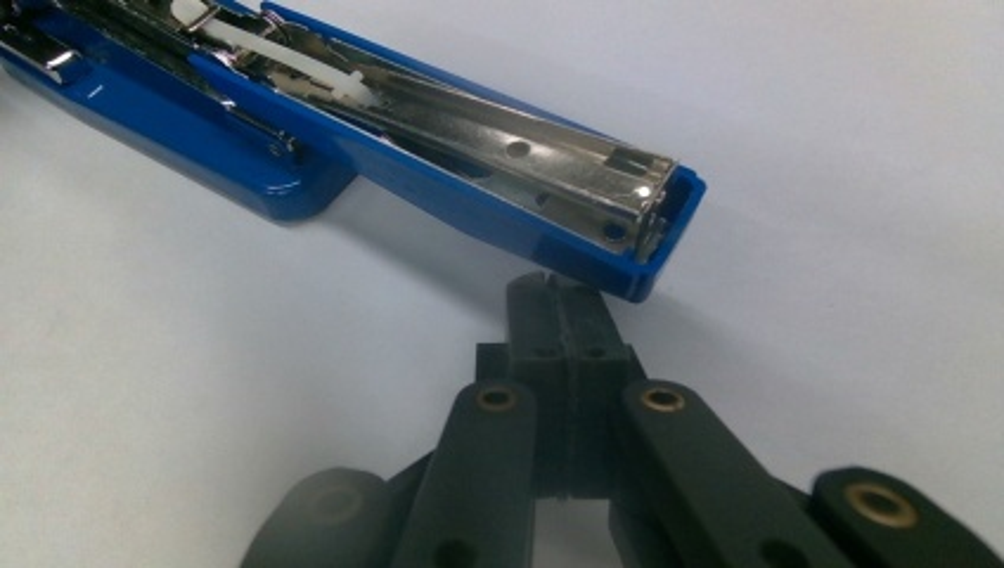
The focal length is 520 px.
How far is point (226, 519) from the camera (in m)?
0.10
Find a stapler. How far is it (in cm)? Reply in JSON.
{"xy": [271, 102], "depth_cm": 11.0}
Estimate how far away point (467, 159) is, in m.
0.10
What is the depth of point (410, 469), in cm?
6.6
